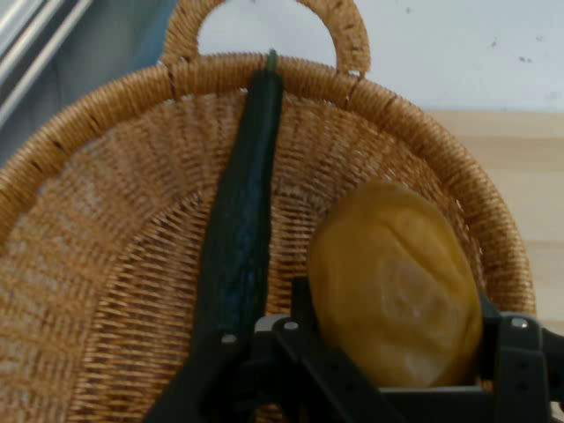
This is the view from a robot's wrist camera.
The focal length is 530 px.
depth check: pixel [510, 258] vs pixel [303, 86], which is farther
a. pixel [510, 258] b. pixel [303, 86]
Answer:
b
How far back from the lens is pixel [454, 174]?
a. 0.147 m b. 0.082 m c. 0.473 m d. 0.264 m
Answer:
d
how about pixel [514, 122], is it farther than 0.2 m from the camera
a. No b. Yes
Answer:
b
